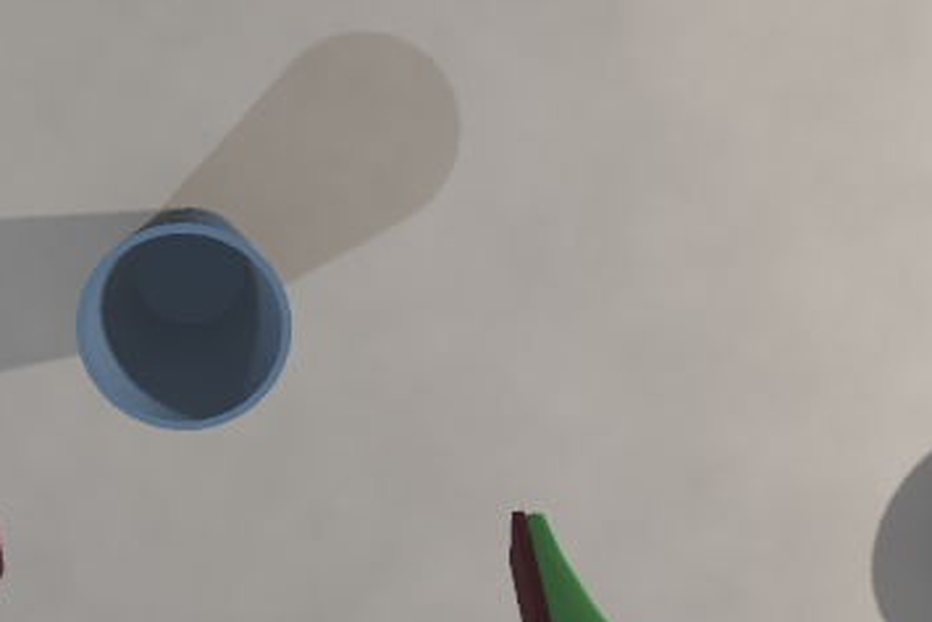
end effector tip to the cup distance (inches): 13.6
fingertip advance needed to reach the spot at (64,287) (inches): 12.7
left/right shift for the spot at (64,287) (inches; positive means right): -3.6
